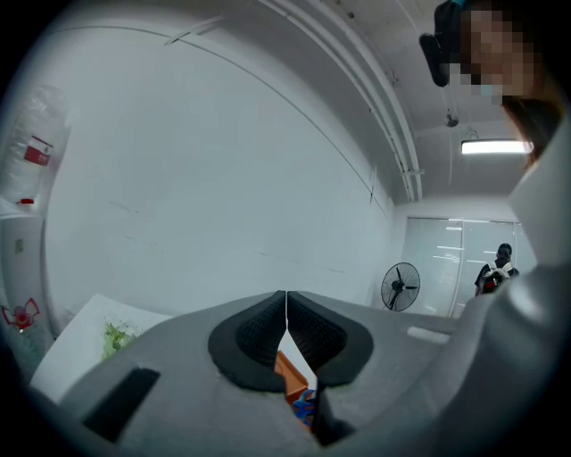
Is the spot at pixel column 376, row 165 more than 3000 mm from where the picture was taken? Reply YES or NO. NO.
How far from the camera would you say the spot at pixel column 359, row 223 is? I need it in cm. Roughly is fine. 143 cm.
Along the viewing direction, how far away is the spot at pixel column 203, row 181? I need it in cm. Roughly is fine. 58 cm.
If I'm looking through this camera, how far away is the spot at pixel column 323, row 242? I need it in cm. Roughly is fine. 108 cm.
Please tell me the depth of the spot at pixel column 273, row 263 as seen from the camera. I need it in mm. 819 mm.
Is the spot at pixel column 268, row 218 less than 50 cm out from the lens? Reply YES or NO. NO.
